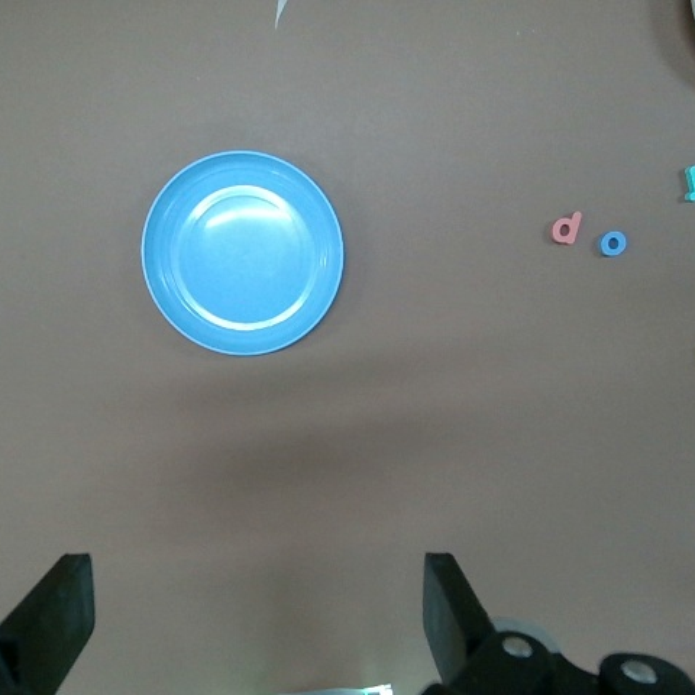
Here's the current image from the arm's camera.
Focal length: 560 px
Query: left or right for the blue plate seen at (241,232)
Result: Left
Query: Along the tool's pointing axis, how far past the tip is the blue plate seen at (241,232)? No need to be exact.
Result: About 41 cm
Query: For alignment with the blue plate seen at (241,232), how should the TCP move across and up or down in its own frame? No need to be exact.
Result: 4 cm left, then 15 cm up
